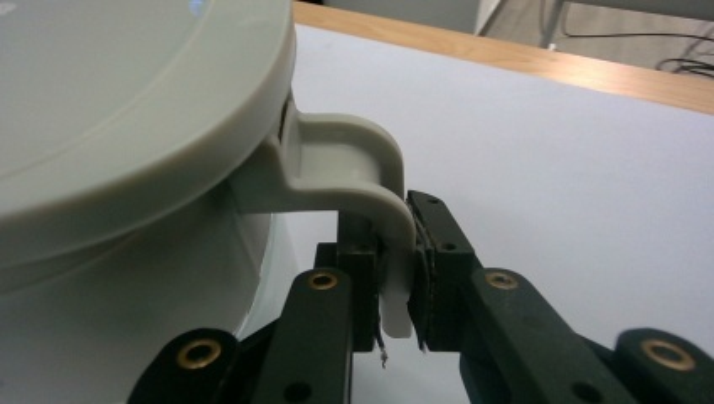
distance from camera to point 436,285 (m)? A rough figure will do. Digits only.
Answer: 0.08
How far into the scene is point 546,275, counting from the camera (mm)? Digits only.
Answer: 181
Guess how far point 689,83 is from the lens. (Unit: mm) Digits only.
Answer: 323
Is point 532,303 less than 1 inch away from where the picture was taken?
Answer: No.
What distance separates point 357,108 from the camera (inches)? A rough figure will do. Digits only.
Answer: 11
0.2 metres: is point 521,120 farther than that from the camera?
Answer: Yes.
